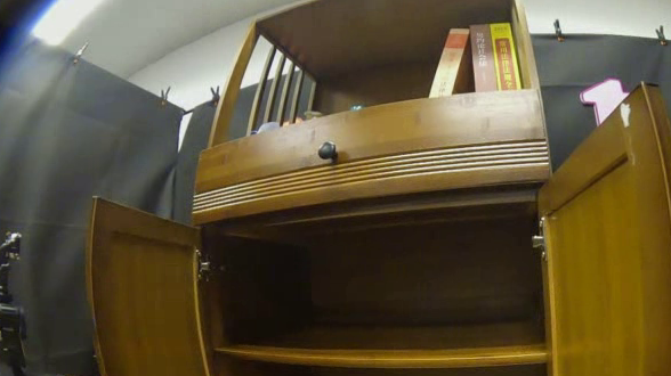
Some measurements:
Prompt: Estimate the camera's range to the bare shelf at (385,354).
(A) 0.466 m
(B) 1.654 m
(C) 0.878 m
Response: (A) 0.466 m

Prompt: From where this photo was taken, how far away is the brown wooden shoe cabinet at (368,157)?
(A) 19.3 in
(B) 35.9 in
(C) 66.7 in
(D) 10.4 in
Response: (A) 19.3 in

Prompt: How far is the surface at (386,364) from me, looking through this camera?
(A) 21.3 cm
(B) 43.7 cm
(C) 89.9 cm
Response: (B) 43.7 cm

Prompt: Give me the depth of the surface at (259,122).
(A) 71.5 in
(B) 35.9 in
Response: (B) 35.9 in

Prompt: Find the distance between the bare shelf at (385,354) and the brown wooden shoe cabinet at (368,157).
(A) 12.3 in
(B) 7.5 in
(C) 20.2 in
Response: (A) 12.3 in

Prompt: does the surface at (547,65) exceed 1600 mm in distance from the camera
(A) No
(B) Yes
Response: (A) No

